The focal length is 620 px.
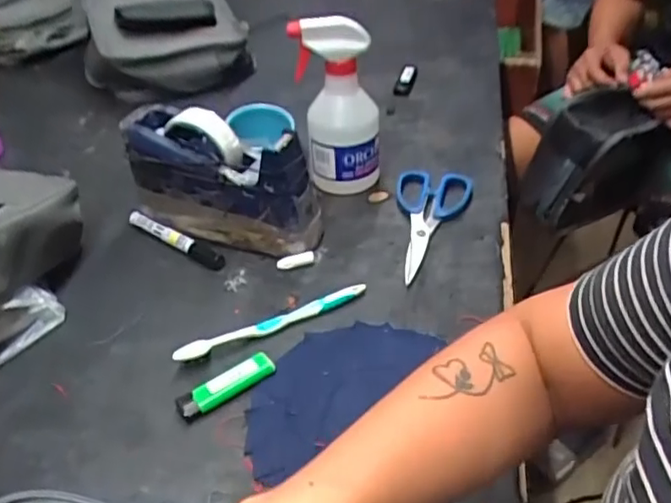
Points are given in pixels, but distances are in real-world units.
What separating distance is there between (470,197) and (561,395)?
35.8 centimetres

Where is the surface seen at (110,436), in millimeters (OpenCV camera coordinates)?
(-171, 141, 473)

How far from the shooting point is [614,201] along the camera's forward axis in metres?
1.040

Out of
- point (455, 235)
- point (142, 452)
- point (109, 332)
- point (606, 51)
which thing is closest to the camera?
point (142, 452)

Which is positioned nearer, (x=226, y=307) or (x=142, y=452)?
(x=142, y=452)

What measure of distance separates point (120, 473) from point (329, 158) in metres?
0.382

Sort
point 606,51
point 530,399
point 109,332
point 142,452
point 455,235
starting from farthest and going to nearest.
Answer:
point 606,51, point 455,235, point 109,332, point 142,452, point 530,399

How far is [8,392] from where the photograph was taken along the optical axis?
506 mm

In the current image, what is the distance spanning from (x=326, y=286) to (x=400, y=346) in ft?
0.353

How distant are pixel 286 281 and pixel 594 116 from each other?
56.7 centimetres

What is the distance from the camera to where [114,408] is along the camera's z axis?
0.495 metres

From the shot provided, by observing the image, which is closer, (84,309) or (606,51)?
(84,309)

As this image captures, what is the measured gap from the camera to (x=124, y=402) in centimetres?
50.0

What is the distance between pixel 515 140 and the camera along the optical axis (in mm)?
1114

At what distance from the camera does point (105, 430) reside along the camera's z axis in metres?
0.477

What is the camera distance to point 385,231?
2.138 ft

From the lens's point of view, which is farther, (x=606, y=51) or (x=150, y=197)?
(x=606, y=51)

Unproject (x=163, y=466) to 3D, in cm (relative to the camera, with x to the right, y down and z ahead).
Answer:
(-12.5, 15.6, 45.1)

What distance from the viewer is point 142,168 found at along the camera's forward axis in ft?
2.050

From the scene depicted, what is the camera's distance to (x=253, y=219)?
606 millimetres

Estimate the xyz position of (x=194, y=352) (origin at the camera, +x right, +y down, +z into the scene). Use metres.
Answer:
(-0.116, 0.084, 0.514)

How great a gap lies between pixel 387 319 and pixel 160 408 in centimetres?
20.4

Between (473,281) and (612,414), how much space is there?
0.806ft
